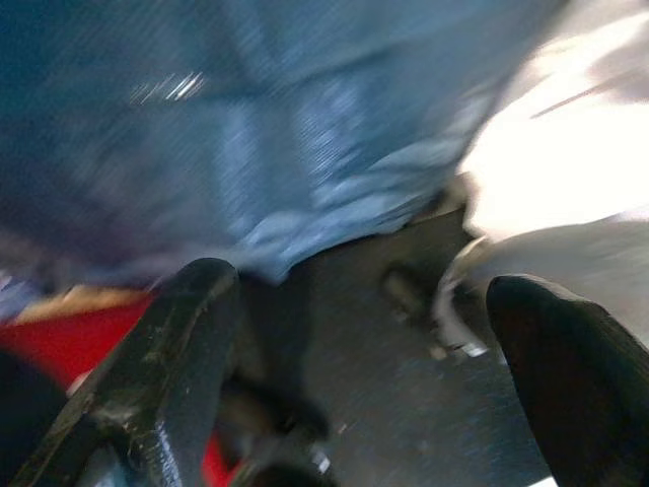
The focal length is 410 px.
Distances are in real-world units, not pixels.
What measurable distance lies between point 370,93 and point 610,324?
237 mm

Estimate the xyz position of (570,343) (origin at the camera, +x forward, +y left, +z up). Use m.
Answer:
(0.072, -0.042, -0.017)

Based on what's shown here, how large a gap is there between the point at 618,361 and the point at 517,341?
29 mm

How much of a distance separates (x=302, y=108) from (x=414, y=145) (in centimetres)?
14.4

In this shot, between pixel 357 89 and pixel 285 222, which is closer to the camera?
pixel 357 89

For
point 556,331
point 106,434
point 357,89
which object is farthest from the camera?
point 357,89

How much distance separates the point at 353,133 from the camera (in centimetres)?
30.7

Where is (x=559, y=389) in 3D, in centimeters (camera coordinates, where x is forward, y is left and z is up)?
(7.5, -4.2, -2.6)

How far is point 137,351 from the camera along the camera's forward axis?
62 millimetres

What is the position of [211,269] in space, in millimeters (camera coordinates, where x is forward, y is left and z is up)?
(88, 25, -5)

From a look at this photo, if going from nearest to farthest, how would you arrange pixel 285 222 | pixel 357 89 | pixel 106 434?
1. pixel 106 434
2. pixel 357 89
3. pixel 285 222

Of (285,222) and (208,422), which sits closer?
(208,422)

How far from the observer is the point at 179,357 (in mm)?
63

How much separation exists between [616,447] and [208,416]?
6.7 cm

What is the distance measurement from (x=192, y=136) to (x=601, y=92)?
30.9 cm

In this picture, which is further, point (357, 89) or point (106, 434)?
point (357, 89)

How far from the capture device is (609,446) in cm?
6.2

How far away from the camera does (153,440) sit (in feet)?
0.18

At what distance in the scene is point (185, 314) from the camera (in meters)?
0.07

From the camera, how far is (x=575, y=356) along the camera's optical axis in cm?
7.0

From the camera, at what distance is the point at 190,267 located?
0.09 meters

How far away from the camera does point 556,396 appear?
76 mm

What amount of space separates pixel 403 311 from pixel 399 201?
1.297ft
